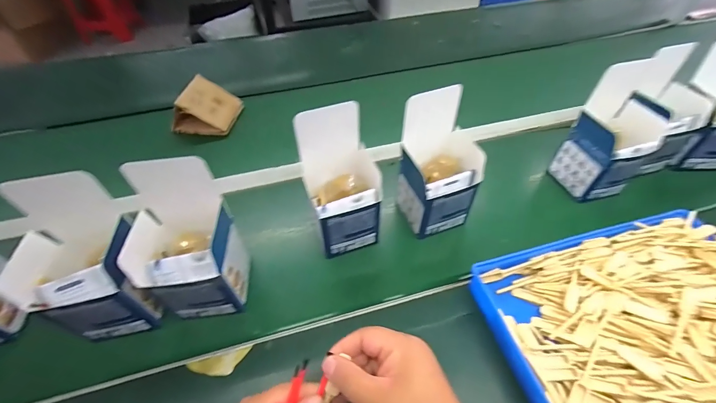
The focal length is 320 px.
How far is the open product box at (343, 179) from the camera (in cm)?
41.8
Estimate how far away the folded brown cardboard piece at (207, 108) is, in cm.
65.0
